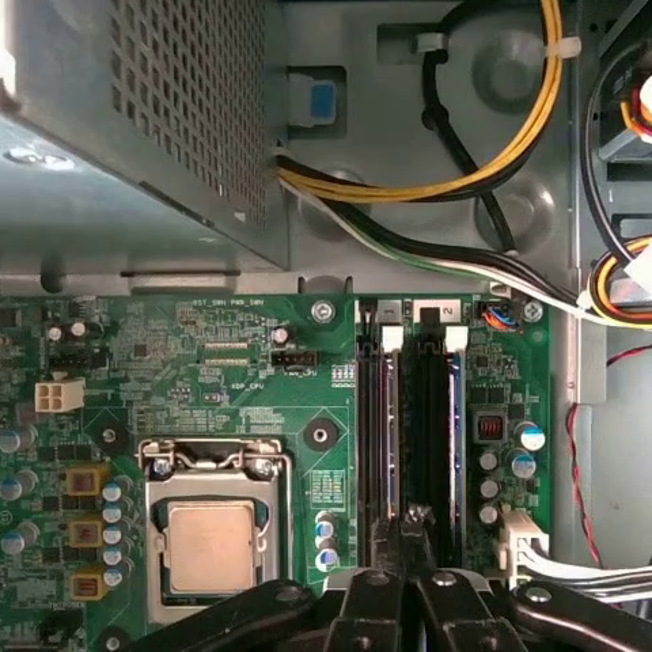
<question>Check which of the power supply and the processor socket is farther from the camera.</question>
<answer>The processor socket is deeper.</answer>
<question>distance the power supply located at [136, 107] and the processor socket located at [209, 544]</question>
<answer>Looks like 154 millimeters.</answer>
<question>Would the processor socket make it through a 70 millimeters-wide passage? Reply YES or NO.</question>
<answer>YES.</answer>
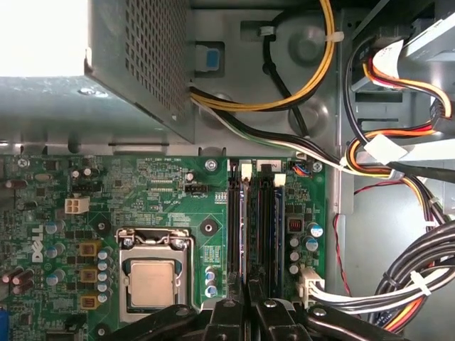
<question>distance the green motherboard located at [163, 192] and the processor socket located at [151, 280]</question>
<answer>Looks like 61 millimeters.</answer>
